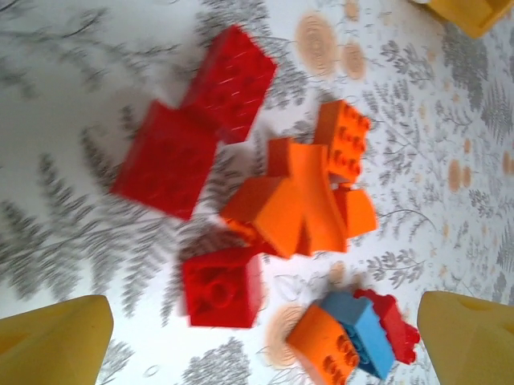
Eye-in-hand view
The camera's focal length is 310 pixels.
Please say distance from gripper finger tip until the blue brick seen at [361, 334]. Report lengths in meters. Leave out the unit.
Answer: 0.136
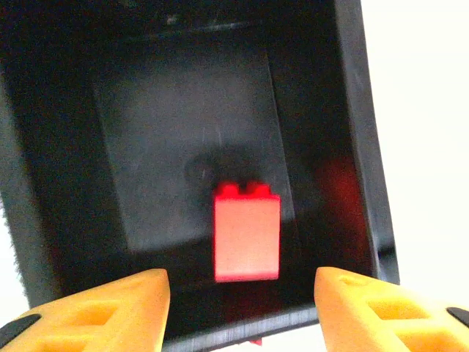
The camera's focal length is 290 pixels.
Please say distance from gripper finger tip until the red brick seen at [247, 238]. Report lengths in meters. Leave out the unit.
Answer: 0.040
